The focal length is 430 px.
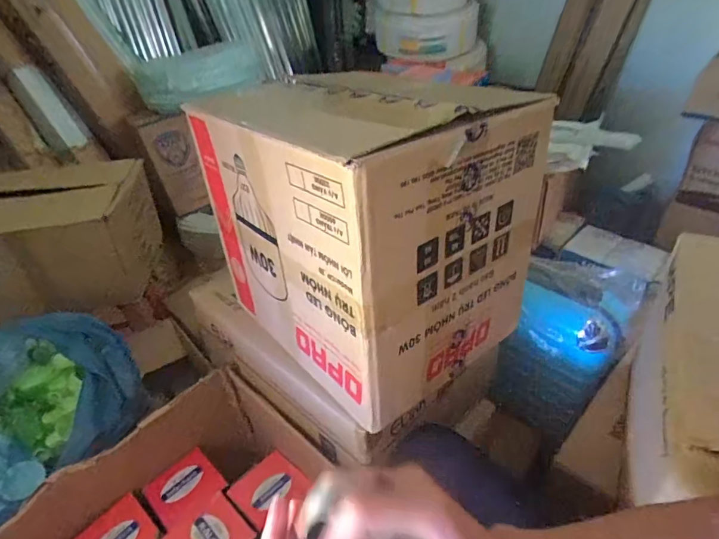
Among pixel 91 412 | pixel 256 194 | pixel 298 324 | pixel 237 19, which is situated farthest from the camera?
pixel 237 19

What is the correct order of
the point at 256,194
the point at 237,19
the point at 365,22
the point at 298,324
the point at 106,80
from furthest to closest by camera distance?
the point at 365,22 → the point at 237,19 → the point at 106,80 → the point at 298,324 → the point at 256,194

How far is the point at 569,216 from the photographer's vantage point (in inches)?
73.33

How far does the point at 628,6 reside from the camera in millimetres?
1731

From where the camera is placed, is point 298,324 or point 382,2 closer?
point 298,324

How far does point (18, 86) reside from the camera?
163.2 cm

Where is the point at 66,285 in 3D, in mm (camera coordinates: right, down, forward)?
(-747, 42, 1102)

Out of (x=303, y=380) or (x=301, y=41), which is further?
(x=301, y=41)

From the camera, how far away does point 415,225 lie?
0.458m

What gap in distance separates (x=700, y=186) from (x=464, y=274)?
1.149 m

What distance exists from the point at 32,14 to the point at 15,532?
5.581ft

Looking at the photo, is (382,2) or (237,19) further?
(237,19)

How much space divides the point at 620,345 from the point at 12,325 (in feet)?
4.123

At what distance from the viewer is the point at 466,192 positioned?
49.7 cm

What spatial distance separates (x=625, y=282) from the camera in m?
0.884

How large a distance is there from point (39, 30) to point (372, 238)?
1830 millimetres

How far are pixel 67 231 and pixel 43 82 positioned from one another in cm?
100.7

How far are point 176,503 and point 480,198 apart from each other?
0.752 m

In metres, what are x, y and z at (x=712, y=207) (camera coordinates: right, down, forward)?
(1.043, -0.184, 1.275)

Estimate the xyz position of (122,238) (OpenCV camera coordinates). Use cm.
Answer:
(-58.8, -7.6, 107.2)

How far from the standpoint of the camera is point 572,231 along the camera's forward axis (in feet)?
5.209

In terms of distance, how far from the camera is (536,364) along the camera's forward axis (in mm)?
906

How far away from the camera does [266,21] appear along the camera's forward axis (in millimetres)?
2260
